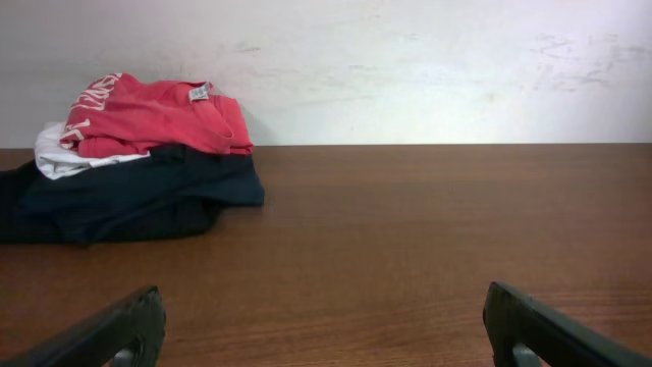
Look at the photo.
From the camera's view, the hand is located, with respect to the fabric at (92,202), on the right.
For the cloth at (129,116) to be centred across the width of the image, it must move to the right.
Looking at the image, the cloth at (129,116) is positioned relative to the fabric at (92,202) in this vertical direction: up.
